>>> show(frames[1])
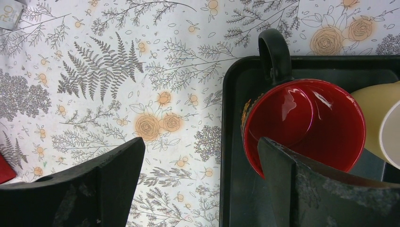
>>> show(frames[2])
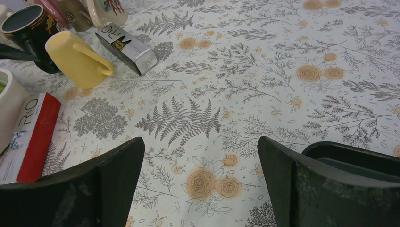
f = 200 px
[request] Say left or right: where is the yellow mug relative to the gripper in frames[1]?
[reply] right
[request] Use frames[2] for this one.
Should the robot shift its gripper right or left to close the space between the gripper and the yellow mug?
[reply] left
